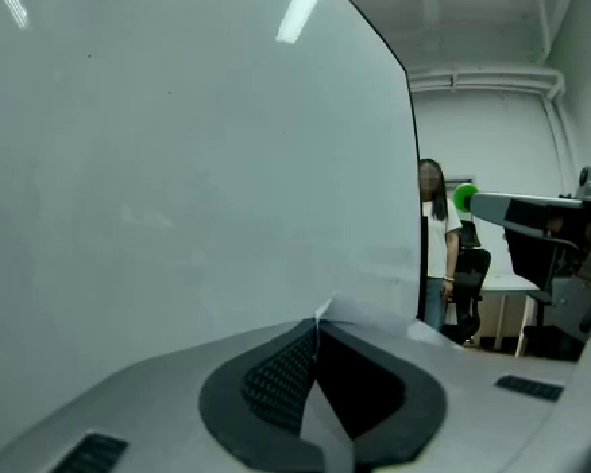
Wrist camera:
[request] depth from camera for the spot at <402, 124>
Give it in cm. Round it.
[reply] roughly 49 cm
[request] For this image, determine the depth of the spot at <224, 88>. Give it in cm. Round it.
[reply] roughly 17 cm
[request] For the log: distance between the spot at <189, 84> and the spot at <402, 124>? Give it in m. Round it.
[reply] roughly 0.56 m
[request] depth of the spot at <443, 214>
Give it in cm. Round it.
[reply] roughly 107 cm
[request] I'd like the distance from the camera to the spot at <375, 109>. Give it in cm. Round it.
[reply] roughly 38 cm
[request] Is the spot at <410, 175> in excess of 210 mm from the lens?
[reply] yep
